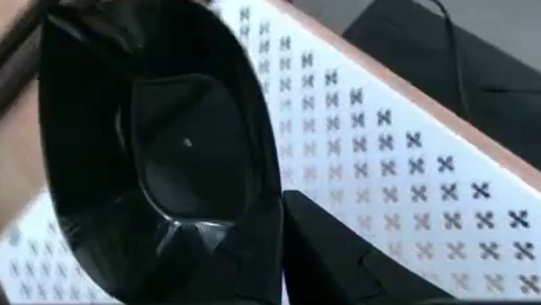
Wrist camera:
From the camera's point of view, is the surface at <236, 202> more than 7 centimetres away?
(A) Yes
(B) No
(A) Yes
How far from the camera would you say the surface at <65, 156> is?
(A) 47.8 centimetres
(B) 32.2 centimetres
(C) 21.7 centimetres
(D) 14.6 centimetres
(D) 14.6 centimetres
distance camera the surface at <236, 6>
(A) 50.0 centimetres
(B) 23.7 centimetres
(B) 23.7 centimetres
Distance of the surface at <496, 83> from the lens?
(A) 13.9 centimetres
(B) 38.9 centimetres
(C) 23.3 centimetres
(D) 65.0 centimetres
(D) 65.0 centimetres
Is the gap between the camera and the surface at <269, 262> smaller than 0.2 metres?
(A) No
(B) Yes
(B) Yes
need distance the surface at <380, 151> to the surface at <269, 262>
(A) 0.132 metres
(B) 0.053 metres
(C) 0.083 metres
(A) 0.132 metres
